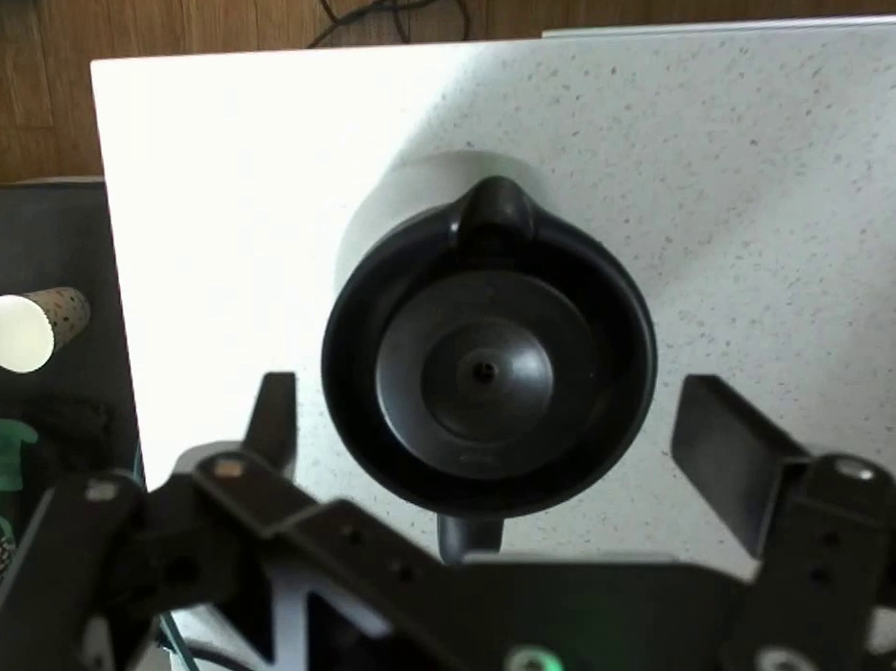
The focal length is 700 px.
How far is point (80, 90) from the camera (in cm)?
136.5
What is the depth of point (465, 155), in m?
0.41
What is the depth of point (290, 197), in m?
0.44
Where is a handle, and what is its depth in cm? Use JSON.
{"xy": [470, 536], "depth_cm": 31.0}
